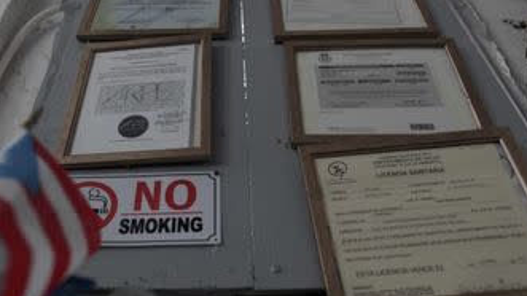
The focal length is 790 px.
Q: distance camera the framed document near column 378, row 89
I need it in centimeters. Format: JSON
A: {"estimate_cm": 134.8}
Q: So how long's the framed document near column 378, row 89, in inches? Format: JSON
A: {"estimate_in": 12.4}
